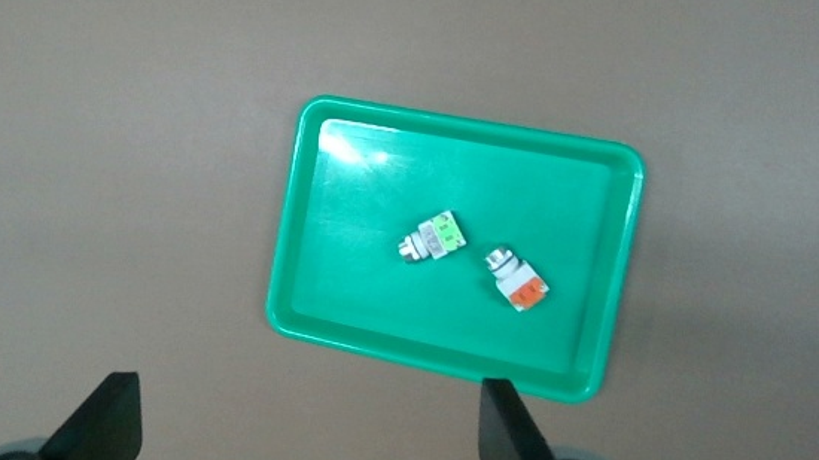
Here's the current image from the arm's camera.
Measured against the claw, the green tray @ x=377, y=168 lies right.
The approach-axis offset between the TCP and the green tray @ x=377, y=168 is 17.4 in.
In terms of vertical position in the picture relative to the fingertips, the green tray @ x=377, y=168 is further up.
